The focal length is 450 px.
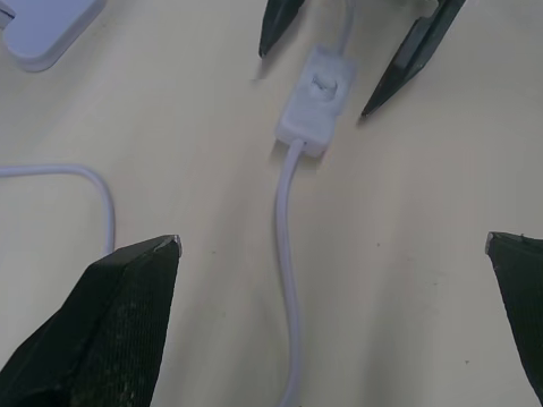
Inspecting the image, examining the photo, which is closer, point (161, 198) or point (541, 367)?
point (541, 367)

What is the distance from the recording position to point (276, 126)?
225 millimetres

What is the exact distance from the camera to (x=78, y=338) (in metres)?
0.063

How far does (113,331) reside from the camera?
0.225ft

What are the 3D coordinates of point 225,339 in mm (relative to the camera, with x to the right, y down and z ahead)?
(-20, 60, 197)

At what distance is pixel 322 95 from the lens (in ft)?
0.741

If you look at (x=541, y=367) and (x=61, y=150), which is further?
(x=61, y=150)

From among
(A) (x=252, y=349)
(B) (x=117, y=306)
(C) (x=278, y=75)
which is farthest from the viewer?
(C) (x=278, y=75)

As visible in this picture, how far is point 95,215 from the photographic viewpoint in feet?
0.734

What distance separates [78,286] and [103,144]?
0.185 meters

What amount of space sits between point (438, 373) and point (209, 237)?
12.1cm

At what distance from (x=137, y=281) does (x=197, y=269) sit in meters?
0.134

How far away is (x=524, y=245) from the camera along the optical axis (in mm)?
86

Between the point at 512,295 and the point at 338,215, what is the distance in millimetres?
138

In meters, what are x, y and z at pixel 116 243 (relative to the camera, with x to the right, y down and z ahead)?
(-0.074, 0.019, 0.219)

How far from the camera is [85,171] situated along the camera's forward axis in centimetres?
23.3

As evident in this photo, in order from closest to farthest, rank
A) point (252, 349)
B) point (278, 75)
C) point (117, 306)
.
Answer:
point (117, 306) < point (252, 349) < point (278, 75)

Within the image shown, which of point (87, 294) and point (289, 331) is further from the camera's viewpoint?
point (289, 331)

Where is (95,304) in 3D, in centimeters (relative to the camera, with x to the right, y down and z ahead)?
(-2.6, 1.5, 6.8)

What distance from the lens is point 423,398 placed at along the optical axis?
18.7 centimetres

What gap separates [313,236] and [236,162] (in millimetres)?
55

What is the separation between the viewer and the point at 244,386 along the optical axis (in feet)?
0.618

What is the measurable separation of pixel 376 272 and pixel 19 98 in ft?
0.722
